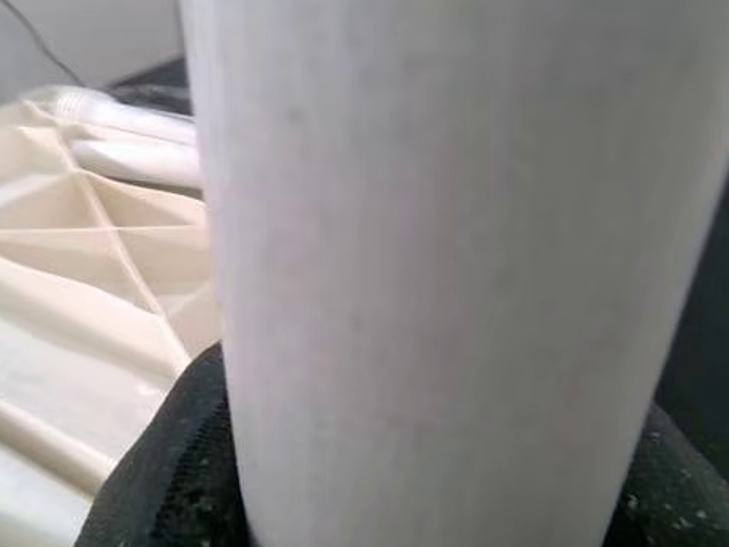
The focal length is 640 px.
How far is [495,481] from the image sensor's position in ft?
0.175

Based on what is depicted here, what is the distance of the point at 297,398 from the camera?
0.053 metres

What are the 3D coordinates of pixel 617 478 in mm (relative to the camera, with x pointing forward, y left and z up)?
(59, -23, -18)

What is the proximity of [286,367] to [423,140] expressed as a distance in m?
0.022

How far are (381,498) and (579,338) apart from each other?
0.070 ft

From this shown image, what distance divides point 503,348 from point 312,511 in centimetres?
2.1

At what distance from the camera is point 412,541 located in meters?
0.054

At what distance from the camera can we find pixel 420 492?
53 mm

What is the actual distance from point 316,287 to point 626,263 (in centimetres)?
2.6

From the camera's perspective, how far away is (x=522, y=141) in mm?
48

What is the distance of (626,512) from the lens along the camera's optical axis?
0.061 metres

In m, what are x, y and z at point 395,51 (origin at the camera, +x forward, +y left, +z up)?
(0.045, -0.002, 0.015)

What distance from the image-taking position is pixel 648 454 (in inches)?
2.58

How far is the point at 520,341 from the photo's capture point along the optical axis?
0.177 ft

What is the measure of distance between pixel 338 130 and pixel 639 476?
4.4cm

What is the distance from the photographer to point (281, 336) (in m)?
0.054

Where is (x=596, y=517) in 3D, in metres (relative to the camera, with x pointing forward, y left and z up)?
(0.059, -0.021, -0.022)
